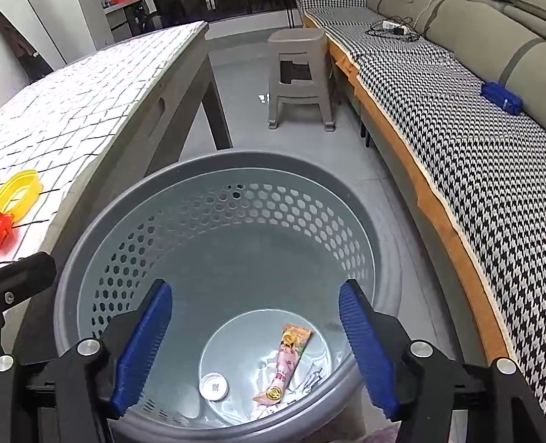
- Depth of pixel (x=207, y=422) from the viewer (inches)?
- Roughly 12.9in.
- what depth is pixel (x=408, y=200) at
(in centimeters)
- Roughly 94.1cm.
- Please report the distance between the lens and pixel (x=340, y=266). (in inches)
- Roughly 11.6in.
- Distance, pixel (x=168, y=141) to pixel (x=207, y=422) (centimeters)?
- Roughly 46.3cm.
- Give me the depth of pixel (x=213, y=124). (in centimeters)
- Roughly 105.0cm.
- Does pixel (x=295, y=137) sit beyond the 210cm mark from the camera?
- No.
